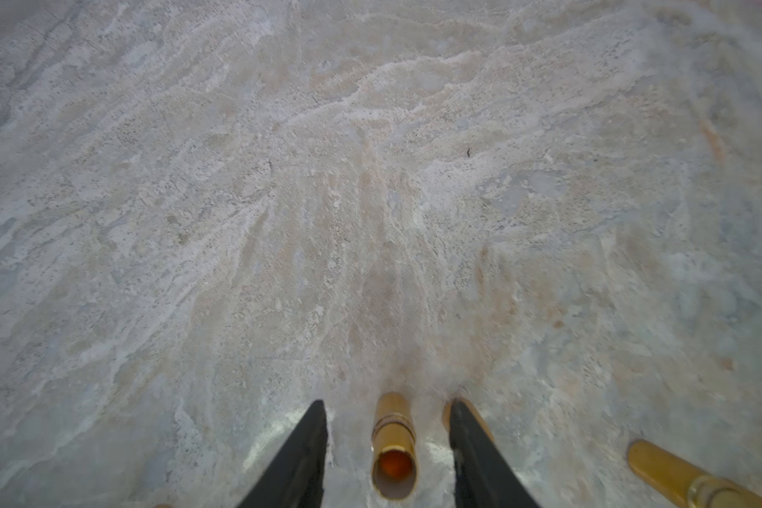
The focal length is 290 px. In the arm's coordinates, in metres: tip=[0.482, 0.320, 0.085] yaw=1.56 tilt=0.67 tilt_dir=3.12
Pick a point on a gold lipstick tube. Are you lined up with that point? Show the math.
Gold lipstick tube: at (394, 447)
Where the gripper would land if lowered vertically: (393, 376)
Error right in the image: about 0.000 m
Error up in the image: about -0.012 m
Image right, in the arm's axes = (cos(yaw), sin(yaw)) = (cos(1.56), sin(1.56)) = (0.011, 1.000)
Image up, in the arm's axes = (-sin(yaw), cos(yaw)) = (-1.000, 0.011)
Move = error right * image right + error up * image up = 0.000 * (0.011, 1.000) + (-0.012) * (-1.000, 0.011) = (0.012, 0.000) m
Target = tip + move = (0.482, 0.320) + (0.012, 0.000) = (0.494, 0.320) m
Length of the move = sqrt(0.012^2 + 0.000^2) = 0.012 m
Lined up (within 0.02 m)? 0.012 < 0.02, so yes
